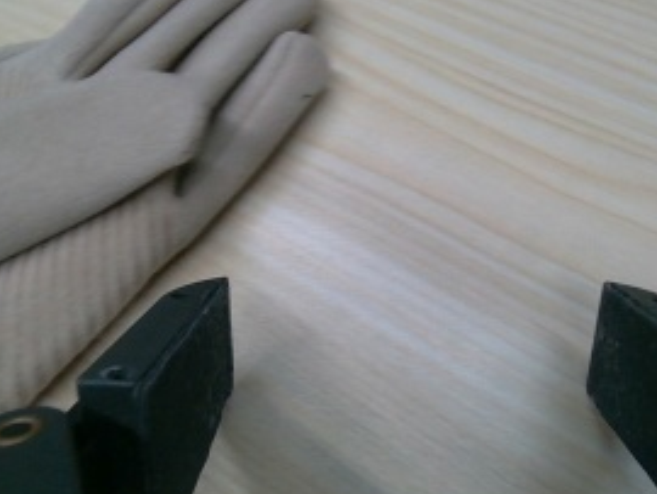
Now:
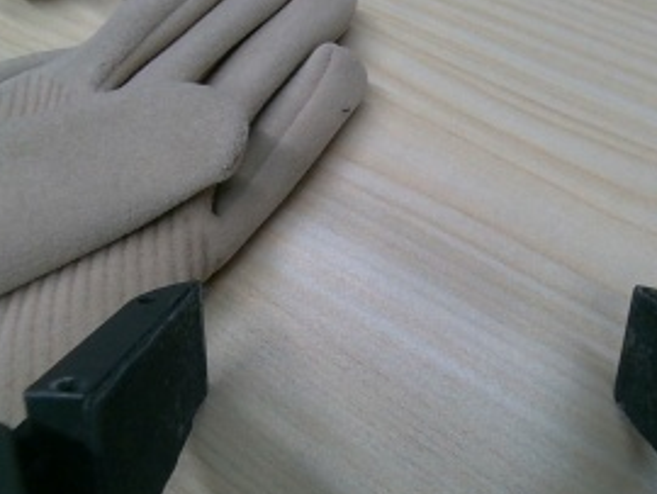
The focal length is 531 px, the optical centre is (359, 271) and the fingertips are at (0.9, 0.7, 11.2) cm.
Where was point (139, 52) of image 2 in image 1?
[108, 42]
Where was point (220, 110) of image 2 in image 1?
[178, 97]
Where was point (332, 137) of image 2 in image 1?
[294, 122]
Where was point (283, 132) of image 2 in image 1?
[245, 118]
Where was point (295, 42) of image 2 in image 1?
[258, 31]
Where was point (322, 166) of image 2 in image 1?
[284, 150]
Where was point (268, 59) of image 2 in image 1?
[231, 48]
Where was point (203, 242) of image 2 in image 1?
[166, 222]
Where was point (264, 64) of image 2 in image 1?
[226, 53]
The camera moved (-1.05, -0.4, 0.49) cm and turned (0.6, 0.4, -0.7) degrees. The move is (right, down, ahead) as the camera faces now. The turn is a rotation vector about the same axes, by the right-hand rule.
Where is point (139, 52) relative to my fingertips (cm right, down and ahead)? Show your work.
In image 1: (108, 42)
Lens distortion: small
With the camera's turn undone = (108, 42) rotated by (-0.6, -0.4, 0.7) degrees = (107, 45)
Parallax in x = 107 - 139 = -32 px
Pixels from centre = 107 - 359 = -252 px
Depth = (focal length * move right - pixels from centre * move ahead) / parallax = (531 * (-1.05) - (-252) * 0.49) / (-32) = (-557.55 - (-123.48)) / (-32) = -434.07 / (-32) = 13.6 cm
Right of the camera = (x - centre x) * depth / focal length = (139 - 359) * 13.6 / 531 = -5.6 cm
Down from the camera = (y - centre y) * depth / focal length = (52 - 271) * 13.6 / 531 = -5.6 cm
Offset = (right, down, depth) - fingertips = (-5.6, -5.6, 13.6) - (0.9, 0.7, 11.2) = (-6.5, -6.3, 2.4) cm
Between the fingers? no
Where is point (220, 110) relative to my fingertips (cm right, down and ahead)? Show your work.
In image 1: (178, 97)
Lens distortion: small
With the camera's turn undone = (178, 97) rotated by (-0.6, -0.4, 0.7) degrees = (177, 101)
Parallax in x = 177 - 220 = -43 px
Pixels from centre = 177 - 359 = -182 px
Depth = (focal length * move right - pixels from centre * move ahead) / parallax = (531 * (-1.05) - (-182) * 0.49) / (-43) = (-557.55 - (-89.18)) / (-43) = -468.37 / (-43) = 10.9 cm
Right of the camera = (x - centre x) * depth / focal length = (220 - 359) * 10.9 / 531 = -2.9 cm
Down from the camera = (y - centre y) * depth / focal length = (110 - 271) * 10.9 / 531 = -3.3 cm
Offset = (right, down, depth) - fingertips = (-2.9, -3.3, 10.9) - (0.9, 0.7, 11.2) = (-3.8, -4.0, -0.3) cm
Between the fingers? no
